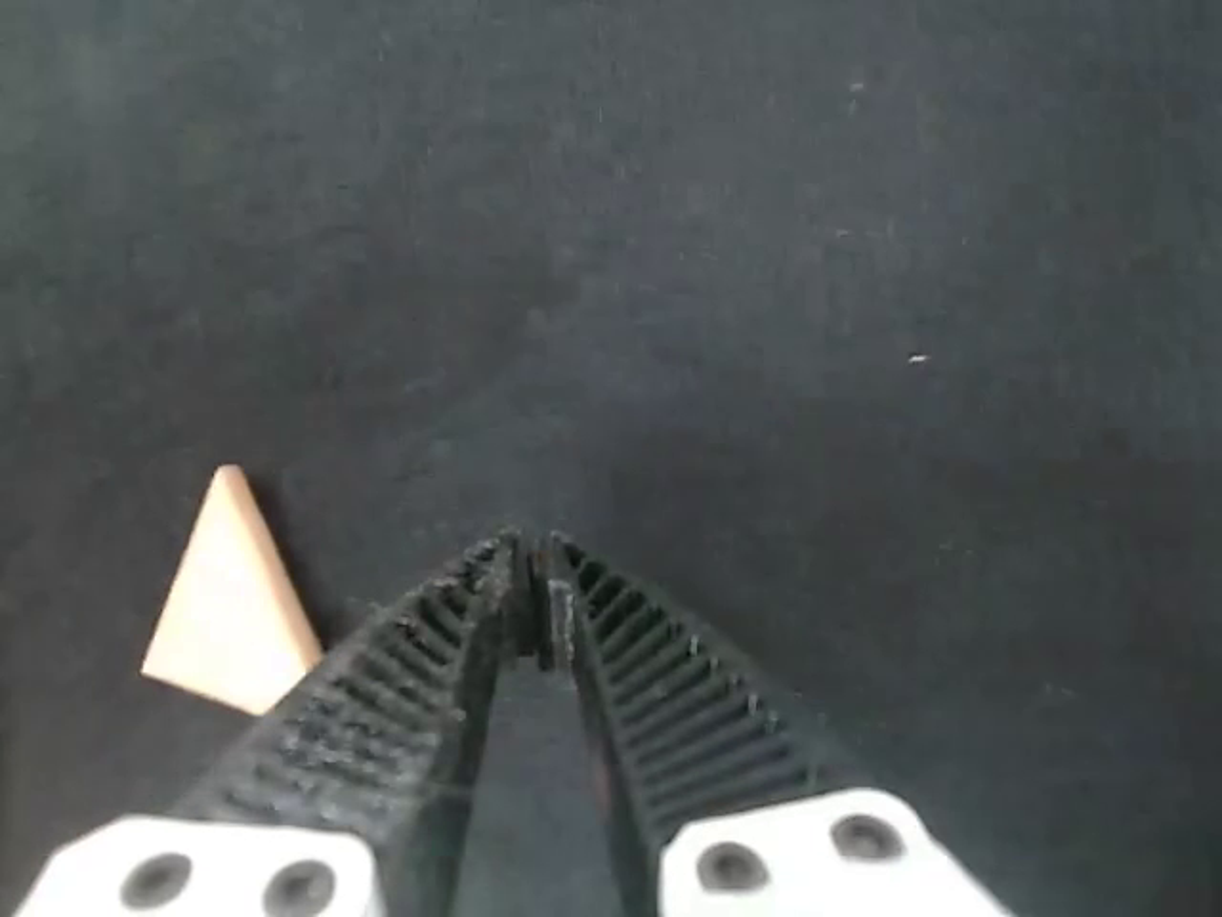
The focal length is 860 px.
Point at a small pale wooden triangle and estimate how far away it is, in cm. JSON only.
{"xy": [231, 602], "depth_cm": 14.6}
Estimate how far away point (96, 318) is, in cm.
15.0
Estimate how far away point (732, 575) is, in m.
0.147
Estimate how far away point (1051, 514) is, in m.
0.146
